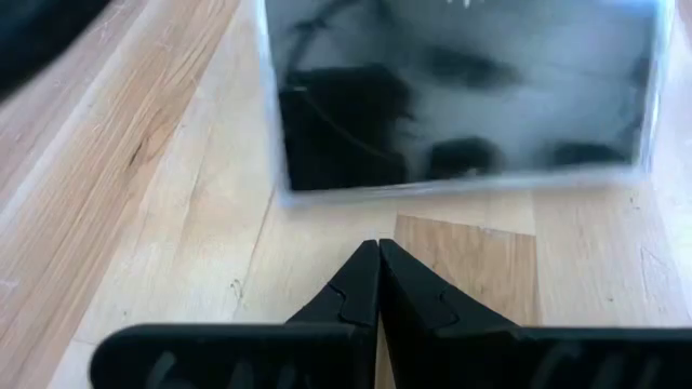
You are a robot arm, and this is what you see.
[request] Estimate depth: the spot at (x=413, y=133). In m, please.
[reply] 0.114
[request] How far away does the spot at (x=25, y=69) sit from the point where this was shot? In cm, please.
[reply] 13.1
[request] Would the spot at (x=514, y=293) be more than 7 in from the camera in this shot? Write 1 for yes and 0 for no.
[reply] 0
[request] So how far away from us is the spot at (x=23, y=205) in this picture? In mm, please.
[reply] 111
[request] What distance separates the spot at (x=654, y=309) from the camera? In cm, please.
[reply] 9.9
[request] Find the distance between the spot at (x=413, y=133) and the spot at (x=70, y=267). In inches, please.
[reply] 4.5
